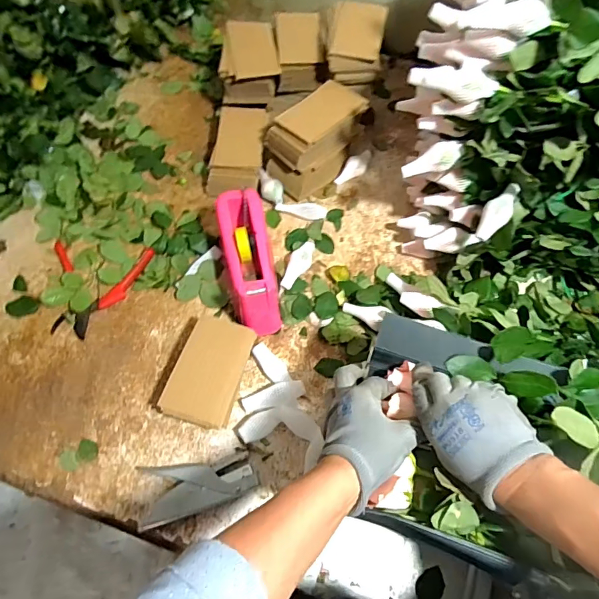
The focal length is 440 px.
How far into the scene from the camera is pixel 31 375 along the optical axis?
0.641m

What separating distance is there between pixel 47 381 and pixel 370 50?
2.378ft

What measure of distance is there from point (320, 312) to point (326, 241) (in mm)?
135

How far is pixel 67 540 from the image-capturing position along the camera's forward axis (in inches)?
35.65

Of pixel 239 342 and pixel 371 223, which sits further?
pixel 371 223

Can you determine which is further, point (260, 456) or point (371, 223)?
point (371, 223)

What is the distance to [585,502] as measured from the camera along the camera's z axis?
32.6 cm

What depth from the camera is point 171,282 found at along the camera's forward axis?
71.1 centimetres

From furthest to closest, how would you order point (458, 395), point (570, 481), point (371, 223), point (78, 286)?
1. point (371, 223)
2. point (78, 286)
3. point (458, 395)
4. point (570, 481)

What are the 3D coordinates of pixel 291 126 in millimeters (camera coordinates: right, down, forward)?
(-13, -282, 730)

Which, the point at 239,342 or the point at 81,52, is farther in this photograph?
the point at 81,52

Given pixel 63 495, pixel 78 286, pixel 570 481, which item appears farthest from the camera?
pixel 78 286

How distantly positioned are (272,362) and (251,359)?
31 millimetres

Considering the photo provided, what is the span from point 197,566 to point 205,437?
306mm

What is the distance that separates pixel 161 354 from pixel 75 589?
0.609 m

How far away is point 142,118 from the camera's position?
889mm

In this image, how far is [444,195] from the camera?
670mm

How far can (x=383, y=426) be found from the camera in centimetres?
40.5

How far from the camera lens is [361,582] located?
20.68 inches

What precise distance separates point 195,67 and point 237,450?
77.0 cm

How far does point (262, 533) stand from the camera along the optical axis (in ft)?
1.092

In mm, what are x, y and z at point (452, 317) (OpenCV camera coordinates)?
(202, 24, 578)

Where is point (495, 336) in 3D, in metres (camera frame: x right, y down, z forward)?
(0.242, 0.047, 0.539)
